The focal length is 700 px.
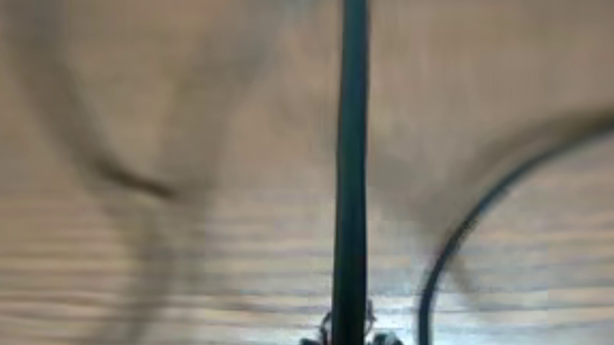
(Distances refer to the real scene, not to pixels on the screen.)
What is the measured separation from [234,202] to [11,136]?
9.4 cm

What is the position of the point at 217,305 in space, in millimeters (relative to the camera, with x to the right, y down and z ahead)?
(-32, 48, 256)

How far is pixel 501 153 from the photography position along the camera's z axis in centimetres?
22.7

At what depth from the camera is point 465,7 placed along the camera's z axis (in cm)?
22.6

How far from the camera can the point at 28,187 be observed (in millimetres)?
272

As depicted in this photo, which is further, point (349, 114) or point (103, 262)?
point (103, 262)

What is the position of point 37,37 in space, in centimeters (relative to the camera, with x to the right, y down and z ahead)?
(-10.2, -5.1, 26.6)

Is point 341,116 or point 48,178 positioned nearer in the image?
point 341,116

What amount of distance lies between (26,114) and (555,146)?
0.194 meters

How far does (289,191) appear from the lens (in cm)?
24.6

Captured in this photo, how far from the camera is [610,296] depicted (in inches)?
8.74

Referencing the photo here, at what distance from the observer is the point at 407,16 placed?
231 mm

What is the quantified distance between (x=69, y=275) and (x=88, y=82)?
2.92 inches

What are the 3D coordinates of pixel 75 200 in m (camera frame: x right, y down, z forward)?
(-0.087, 0.010, 0.268)

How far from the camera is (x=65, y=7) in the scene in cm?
26.2

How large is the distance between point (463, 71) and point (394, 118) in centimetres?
2.8

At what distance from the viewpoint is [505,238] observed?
229 millimetres

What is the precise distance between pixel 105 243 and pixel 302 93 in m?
0.095

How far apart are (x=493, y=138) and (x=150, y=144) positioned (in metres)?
0.123

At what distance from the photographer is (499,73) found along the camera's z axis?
22.6 cm
